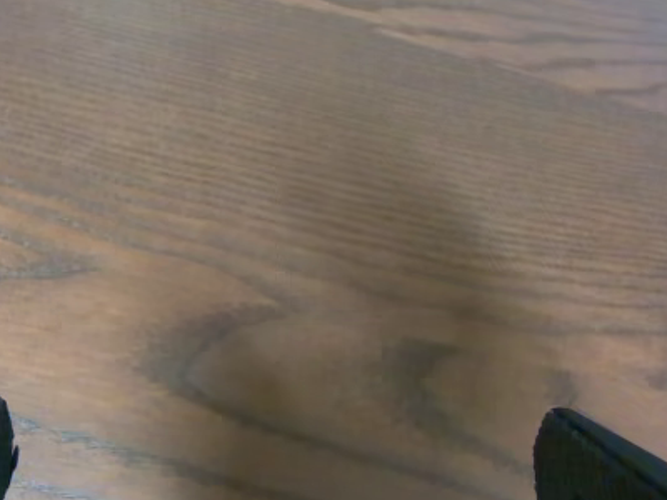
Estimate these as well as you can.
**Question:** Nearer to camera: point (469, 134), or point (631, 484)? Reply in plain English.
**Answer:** I'd say point (631, 484).

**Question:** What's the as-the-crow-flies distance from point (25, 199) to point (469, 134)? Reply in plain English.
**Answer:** The distance is about 23 centimetres.

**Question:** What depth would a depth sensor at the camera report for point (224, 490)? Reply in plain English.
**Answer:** That's 19 centimetres.

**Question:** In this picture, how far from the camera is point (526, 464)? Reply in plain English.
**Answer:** Roughly 23 centimetres.

